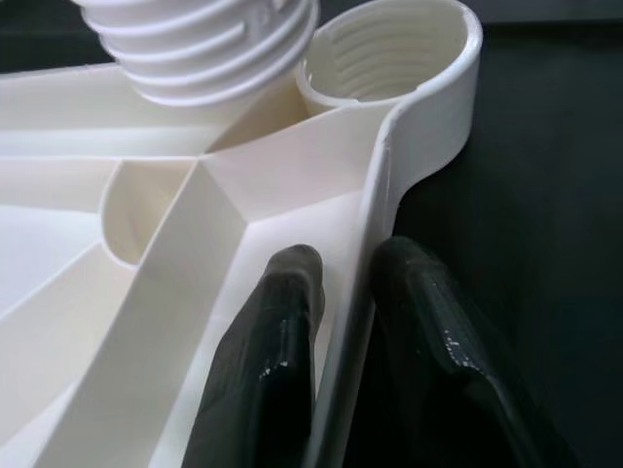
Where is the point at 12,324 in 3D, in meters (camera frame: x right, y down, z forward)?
(-0.103, 0.031, 0.135)

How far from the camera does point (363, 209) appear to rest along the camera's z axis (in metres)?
0.09

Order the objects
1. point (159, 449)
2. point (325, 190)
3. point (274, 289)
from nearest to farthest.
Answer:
1. point (274, 289)
2. point (159, 449)
3. point (325, 190)

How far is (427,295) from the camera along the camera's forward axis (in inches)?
2.64

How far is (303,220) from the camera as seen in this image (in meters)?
0.15

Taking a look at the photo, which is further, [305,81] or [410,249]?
[305,81]

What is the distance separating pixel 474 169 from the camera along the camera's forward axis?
0.16 metres

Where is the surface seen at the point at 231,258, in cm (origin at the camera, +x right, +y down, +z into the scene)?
(-3.2, 1.0, 15.2)

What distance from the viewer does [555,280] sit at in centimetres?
13.0

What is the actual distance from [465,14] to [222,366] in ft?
0.46

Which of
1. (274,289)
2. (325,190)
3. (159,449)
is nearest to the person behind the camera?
(274,289)

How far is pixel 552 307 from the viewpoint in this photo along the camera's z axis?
125 millimetres

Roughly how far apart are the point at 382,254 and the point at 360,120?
56 mm

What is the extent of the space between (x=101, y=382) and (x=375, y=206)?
8.5 cm

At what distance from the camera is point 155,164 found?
0.493 ft

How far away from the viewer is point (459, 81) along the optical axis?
0.12 m

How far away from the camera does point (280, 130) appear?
152 mm

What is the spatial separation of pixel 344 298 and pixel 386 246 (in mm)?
15

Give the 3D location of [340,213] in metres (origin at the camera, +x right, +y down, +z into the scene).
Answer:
(0.009, -0.007, 0.145)

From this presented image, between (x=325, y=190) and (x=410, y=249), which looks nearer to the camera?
(x=410, y=249)

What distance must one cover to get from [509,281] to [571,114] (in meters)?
0.09

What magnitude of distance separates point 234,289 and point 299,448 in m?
0.09

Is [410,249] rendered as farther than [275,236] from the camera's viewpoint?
No
